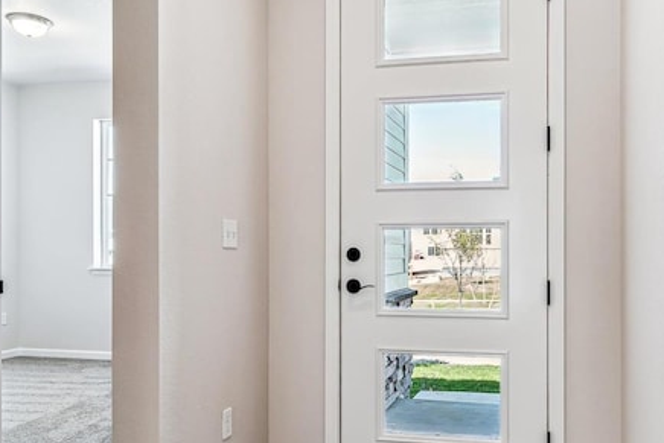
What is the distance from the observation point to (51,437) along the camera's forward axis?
3.90 meters

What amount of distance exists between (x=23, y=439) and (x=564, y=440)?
269cm

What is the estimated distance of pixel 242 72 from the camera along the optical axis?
9.84ft

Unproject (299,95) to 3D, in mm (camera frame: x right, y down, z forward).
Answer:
(-142, -542, 3258)

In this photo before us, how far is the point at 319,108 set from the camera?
3.23 metres

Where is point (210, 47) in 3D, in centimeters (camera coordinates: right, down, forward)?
(-43, -62, 268)

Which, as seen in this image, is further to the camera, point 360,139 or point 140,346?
point 360,139

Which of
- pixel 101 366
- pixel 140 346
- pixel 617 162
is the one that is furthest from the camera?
pixel 101 366

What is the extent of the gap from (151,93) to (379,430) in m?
1.70

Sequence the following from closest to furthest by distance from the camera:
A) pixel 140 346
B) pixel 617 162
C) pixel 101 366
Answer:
pixel 140 346, pixel 617 162, pixel 101 366

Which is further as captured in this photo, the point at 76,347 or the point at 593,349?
the point at 76,347

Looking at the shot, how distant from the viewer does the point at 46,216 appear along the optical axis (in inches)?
275

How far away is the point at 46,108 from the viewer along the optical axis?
7.01 metres

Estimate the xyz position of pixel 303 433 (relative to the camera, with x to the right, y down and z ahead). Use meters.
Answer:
(-0.12, 0.90, 3.19)

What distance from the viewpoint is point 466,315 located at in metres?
3.07

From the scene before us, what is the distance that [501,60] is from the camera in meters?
3.06

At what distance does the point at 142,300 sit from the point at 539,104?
5.71ft

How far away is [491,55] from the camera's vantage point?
3.07 m

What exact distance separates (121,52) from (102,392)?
3519mm

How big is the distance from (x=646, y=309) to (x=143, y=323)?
4.86 feet

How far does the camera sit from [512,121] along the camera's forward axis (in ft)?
10.0

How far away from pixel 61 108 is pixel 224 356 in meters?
4.98
